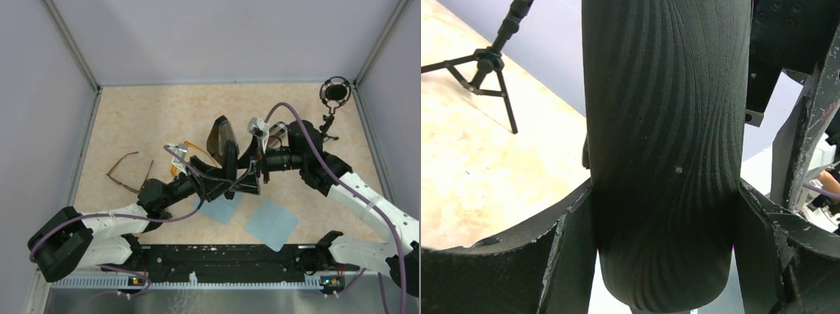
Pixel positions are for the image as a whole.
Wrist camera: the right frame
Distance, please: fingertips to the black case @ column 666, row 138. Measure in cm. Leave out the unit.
5.1
